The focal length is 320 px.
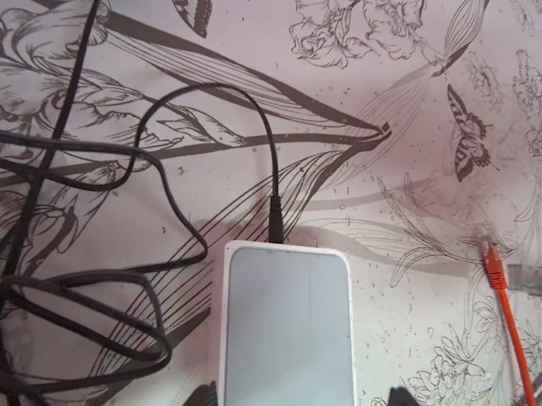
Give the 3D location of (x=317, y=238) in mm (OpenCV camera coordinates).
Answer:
(29, 21, 194)

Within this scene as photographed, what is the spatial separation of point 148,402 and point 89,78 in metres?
0.144

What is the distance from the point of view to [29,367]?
0.129 m

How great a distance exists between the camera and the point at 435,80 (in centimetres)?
28.8

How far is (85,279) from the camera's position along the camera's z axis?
0.472 feet

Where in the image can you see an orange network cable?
[518,339]

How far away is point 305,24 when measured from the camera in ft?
0.784

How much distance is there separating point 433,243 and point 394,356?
3.38 inches

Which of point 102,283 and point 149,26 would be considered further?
point 149,26

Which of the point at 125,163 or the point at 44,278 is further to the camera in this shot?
the point at 125,163

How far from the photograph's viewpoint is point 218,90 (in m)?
0.195

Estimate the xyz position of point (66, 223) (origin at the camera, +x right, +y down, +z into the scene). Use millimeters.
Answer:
(-87, 9, 148)

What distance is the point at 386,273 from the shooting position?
0.206 m

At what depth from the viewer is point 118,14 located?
0.185 meters

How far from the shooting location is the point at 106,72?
0.569ft

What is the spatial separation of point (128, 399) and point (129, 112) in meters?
0.125

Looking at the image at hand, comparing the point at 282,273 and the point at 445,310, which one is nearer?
the point at 282,273

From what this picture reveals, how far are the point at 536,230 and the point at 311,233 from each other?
0.254 meters
